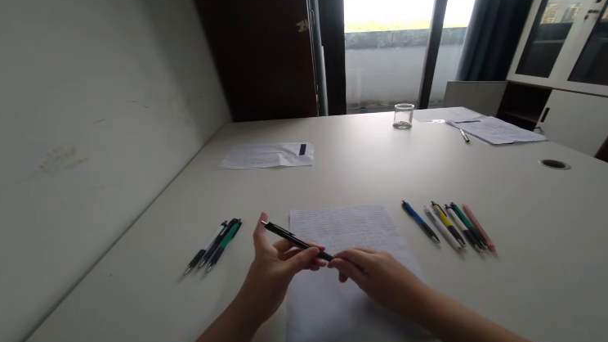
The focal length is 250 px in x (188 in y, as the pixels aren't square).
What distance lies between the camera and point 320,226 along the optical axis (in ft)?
1.73

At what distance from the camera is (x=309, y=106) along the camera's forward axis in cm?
140.0

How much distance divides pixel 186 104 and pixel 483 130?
3.448 feet

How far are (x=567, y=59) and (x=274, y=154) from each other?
1853mm

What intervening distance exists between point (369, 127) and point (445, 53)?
178.2cm

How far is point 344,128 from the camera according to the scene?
3.496 feet

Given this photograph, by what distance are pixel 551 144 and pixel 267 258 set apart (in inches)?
36.50

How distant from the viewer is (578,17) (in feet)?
3.56

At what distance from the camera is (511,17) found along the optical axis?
1.48 meters

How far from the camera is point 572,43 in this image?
3.882 ft

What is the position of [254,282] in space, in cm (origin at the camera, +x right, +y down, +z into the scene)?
(-5.8, 17.8, 34.0)

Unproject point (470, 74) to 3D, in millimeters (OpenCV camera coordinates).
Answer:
(1358, -1046, 1854)

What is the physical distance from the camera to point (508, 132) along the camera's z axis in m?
0.83

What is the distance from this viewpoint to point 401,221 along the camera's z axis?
1.660 feet

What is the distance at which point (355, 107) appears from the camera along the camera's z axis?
3255 millimetres

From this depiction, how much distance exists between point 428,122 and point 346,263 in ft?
2.94

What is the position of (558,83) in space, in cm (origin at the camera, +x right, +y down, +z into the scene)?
(155.6, -70.6, 134.5)
